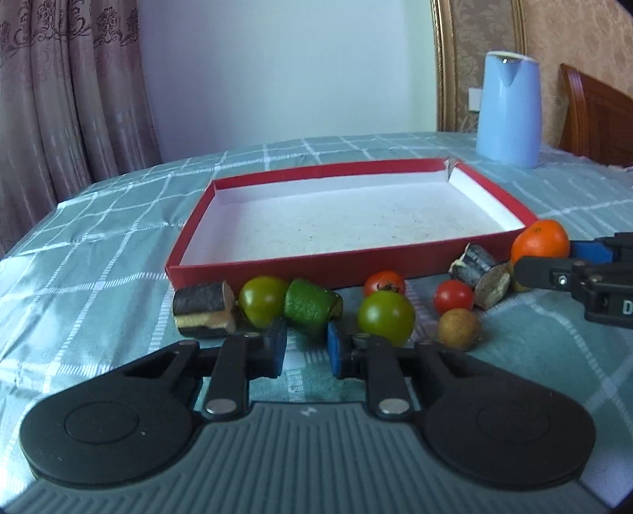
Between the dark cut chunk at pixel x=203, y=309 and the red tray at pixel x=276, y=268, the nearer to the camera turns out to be the dark cut chunk.
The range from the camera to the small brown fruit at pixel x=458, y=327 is 14.4 centimetres.
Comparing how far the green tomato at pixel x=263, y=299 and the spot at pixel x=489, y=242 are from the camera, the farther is the spot at pixel x=489, y=242.
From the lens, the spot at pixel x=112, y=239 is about 30.8 centimetres away.
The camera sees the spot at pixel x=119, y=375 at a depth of 6.6 centimetres.
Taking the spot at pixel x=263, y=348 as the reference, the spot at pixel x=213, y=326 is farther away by 6.5 centimetres.
